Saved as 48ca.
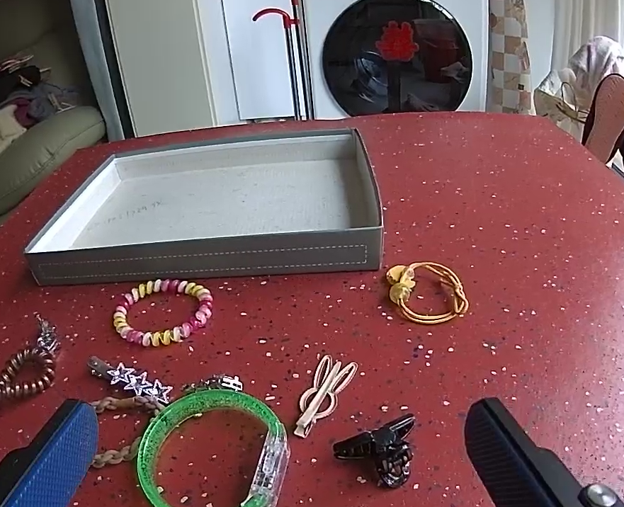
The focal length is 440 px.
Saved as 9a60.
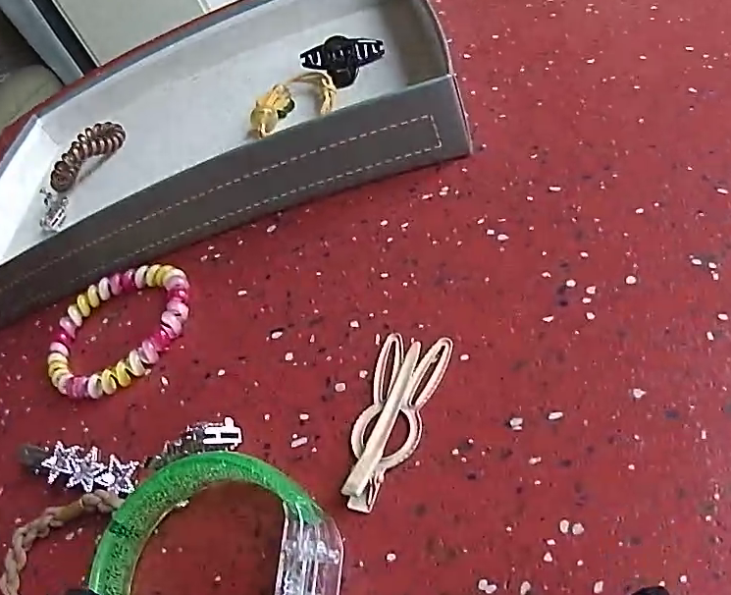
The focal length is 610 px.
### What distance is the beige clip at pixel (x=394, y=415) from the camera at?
16.2 cm.

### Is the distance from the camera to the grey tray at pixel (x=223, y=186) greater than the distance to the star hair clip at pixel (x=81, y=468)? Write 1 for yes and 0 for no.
1

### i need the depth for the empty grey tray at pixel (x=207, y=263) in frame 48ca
31.1 cm.

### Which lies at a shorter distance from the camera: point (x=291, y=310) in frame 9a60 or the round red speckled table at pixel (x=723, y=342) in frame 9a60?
The round red speckled table at pixel (x=723, y=342) in frame 9a60.

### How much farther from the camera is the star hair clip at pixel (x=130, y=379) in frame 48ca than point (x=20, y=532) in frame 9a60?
5.5 cm.

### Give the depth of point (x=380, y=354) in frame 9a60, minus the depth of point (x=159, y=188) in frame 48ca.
-27.3 cm.

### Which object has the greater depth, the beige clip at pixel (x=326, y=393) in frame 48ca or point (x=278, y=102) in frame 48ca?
Point (x=278, y=102) in frame 48ca.

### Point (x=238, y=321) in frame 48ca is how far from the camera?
28.0 cm.

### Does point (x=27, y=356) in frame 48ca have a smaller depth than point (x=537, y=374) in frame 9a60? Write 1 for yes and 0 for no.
0

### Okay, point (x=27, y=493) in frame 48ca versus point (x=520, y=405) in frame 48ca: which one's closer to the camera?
Point (x=27, y=493) in frame 48ca.

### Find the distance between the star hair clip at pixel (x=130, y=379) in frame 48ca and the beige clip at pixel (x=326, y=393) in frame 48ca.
11.4 cm.

